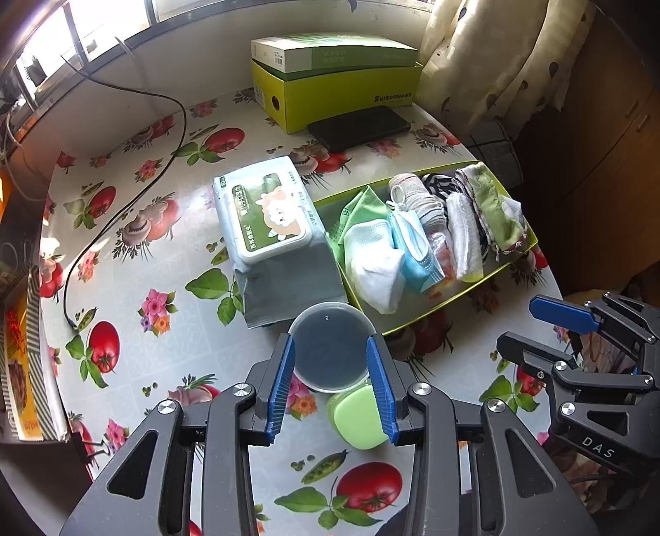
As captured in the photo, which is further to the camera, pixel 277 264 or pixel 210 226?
pixel 210 226

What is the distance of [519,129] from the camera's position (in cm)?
58.1

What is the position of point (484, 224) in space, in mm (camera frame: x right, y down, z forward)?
(184, -62, 254)

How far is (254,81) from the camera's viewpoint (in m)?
0.334

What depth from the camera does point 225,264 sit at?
0.875ft

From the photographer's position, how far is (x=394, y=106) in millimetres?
397

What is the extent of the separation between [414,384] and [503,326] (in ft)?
0.844

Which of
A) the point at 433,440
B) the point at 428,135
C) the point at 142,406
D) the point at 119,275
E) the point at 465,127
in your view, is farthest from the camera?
the point at 465,127

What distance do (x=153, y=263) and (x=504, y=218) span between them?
0.419m

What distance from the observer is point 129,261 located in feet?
0.854

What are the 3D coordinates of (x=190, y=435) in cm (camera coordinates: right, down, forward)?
(-4.6, 5.3, 6.4)

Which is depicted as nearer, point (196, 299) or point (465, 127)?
point (196, 299)

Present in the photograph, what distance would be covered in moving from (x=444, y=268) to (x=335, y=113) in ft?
0.993

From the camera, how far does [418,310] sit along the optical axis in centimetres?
24.9

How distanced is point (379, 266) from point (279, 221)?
0.093m

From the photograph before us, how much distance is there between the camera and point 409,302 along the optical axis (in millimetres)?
246

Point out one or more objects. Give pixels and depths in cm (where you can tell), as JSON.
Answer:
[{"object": "green case", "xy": [357, 419], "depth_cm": 16.6}, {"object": "clear round container", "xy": [330, 346]}]

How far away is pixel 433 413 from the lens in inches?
2.59
